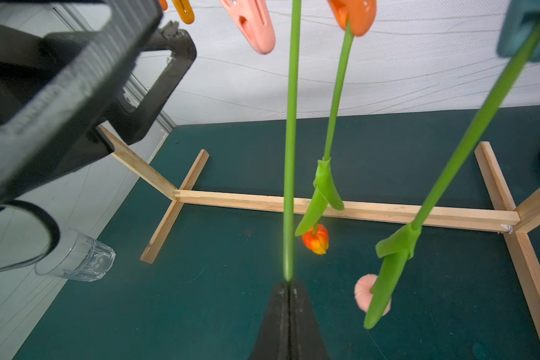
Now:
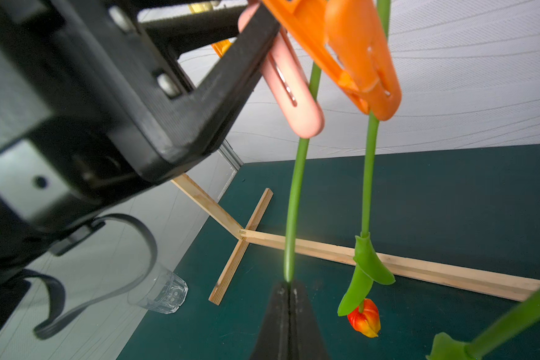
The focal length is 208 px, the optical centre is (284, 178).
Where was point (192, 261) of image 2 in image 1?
[120, 226]
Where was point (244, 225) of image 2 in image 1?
[177, 186]
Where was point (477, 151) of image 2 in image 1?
[381, 117]
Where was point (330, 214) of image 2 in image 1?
[263, 172]
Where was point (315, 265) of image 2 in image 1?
[248, 216]
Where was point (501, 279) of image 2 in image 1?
[380, 209]
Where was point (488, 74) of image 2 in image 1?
[391, 50]
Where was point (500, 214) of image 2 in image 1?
[389, 165]
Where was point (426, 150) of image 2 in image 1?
[346, 115]
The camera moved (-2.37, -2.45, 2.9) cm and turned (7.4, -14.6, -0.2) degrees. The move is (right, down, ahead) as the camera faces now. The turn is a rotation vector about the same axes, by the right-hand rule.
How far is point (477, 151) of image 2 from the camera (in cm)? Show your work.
In image 1: (381, 117)
Lens distortion: small
Without the rotation = (381, 117) rotated by (-7.4, 14.6, 0.2) degrees = (452, 138)
Parallax in x = 452 - 477 = -25 px
Pixels from centre = 452 - 284 = 168 px
Depth = (focal length * move right - pixels from centre * move ahead) / parallax = (208 * (-2.37) - 168 * 2.9) / (-25) = (-492.96 - 487.2) / (-25) = -980.16 / (-25) = 39.2 cm
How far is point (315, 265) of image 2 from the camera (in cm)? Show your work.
In image 1: (248, 216)
Lens distortion: small, but non-square pixels can throw off triangulation
Depth: about 39.0 cm
